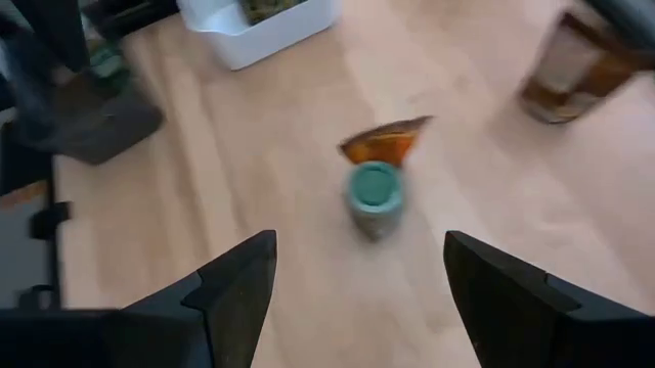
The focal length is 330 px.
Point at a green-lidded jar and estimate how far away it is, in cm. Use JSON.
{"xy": [374, 194], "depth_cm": 26.0}
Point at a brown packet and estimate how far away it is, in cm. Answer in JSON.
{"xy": [383, 143], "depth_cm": 31.7}
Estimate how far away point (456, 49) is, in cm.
42.1
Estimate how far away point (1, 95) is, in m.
0.422
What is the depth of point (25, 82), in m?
0.457
